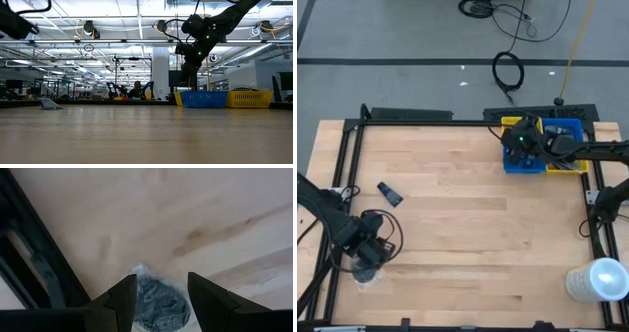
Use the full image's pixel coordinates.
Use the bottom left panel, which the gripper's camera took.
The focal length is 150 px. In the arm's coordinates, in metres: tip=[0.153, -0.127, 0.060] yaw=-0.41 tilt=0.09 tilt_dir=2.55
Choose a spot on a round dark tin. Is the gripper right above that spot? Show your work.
Round dark tin: at (160, 302)
Going straight down, the gripper lands at: (161, 247)
Gap right in the image ≈ -0.001 m
Gap up in the image ≈ -0.073 m
Image right, in the arm's axes = (cos(yaw), sin(yaw)) = (cos(-0.41), sin(-0.41)) = (0.917, -0.399)
Image up, in the arm's axes = (-sin(yaw), cos(yaw)) = (0.399, 0.917)
Move = gap right × image right + gap up × image up = -0.001 × (0.917, -0.399) + (-0.073) × (0.399, 0.917) = (-0.030, -0.067) m
Goal = tip + move = (0.153, -0.127) + (-0.030, -0.067) = (0.123, -0.194) m
Distance to move = √((-0.030)² + (-0.067)²) = 0.073 m
Lined up (within 0.02 m)? 0.073 ≥ 0.02, so no
